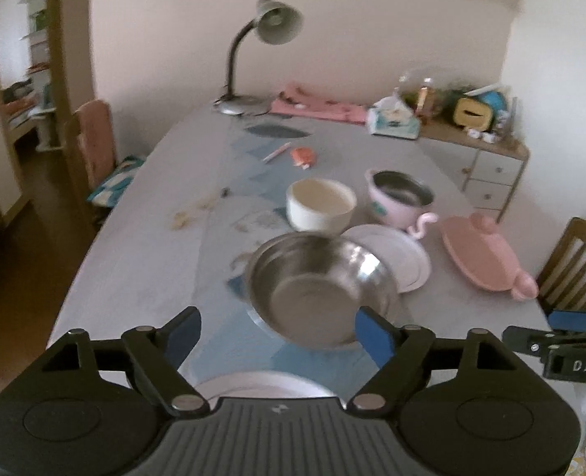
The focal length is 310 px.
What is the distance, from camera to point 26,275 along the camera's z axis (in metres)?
1.178

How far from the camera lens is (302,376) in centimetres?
32.6

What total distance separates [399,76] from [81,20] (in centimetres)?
253.2

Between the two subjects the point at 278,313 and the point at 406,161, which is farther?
the point at 406,161

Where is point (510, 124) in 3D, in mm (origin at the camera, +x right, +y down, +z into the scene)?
(988, -506, 1076)

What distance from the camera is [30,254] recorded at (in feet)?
4.241

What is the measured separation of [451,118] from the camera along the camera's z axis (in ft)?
3.778

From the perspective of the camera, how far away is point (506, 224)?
1218 millimetres

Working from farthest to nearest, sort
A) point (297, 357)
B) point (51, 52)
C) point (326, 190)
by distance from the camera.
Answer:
point (51, 52) > point (326, 190) > point (297, 357)

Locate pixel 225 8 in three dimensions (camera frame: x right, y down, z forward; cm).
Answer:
(-24.6, -87.5, 91.9)

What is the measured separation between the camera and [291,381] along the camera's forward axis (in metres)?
0.284

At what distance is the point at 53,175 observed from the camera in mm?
1955

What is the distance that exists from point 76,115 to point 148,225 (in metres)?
0.791

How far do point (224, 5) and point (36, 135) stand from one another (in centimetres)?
311.4

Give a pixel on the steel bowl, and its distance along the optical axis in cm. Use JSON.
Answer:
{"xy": [315, 288], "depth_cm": 42.9}

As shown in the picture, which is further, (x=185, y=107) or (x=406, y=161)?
(x=185, y=107)

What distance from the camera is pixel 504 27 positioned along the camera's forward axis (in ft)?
3.109

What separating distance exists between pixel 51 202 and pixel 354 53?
6.877 feet
